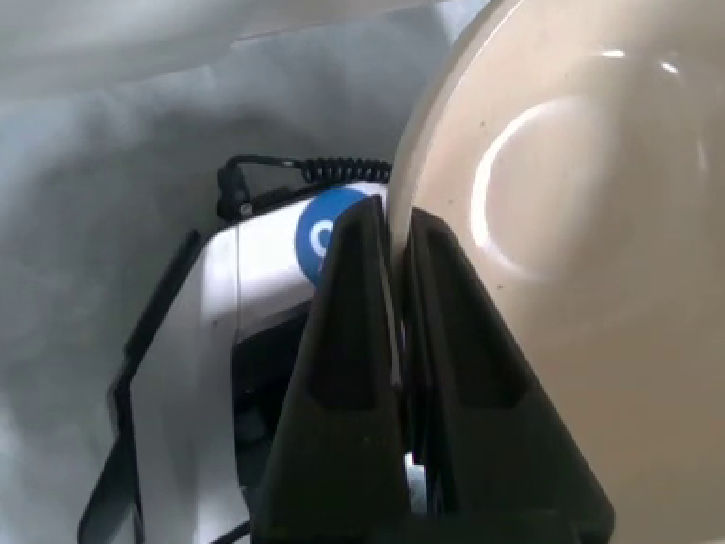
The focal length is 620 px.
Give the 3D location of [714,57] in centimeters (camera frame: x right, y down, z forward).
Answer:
(8.2, -5.0, 14.2)

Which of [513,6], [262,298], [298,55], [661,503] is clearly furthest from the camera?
[298,55]

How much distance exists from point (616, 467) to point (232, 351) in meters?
0.39

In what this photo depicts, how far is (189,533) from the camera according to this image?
51.6 centimetres

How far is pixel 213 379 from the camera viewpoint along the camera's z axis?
1.646 feet

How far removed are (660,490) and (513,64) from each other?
0.10 metres

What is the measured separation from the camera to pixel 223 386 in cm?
50.7

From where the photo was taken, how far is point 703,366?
161 millimetres

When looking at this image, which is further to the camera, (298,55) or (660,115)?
(298,55)

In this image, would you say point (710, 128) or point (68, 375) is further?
point (68, 375)

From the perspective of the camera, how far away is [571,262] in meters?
0.16

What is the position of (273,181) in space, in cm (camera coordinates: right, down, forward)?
(-8.0, -8.1, 54.6)

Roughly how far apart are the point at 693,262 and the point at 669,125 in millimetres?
37

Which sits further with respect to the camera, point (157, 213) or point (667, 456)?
point (157, 213)

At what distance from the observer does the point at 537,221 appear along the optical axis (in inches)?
6.01

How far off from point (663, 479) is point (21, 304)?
0.60 m

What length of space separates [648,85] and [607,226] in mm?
36

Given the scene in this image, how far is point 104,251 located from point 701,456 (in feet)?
1.93

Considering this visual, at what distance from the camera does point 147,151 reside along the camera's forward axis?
629mm

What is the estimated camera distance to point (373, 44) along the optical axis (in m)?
0.74

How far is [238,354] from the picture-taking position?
1.661 ft

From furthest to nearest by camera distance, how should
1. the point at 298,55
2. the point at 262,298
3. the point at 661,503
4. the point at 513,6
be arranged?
the point at 298,55
the point at 262,298
the point at 661,503
the point at 513,6

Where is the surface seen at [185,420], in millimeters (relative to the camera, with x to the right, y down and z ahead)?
(-146, 122, 499)
